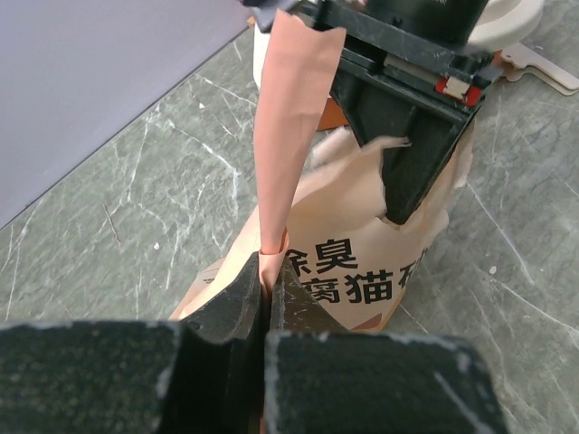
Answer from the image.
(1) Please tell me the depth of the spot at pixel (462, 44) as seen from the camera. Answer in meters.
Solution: 0.17
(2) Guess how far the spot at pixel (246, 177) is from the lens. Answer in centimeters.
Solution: 48
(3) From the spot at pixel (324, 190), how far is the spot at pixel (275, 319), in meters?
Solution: 0.09
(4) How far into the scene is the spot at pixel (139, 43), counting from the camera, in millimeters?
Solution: 593
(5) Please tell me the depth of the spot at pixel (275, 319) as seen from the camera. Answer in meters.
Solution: 0.08
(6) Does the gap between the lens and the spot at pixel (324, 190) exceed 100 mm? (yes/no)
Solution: Yes.
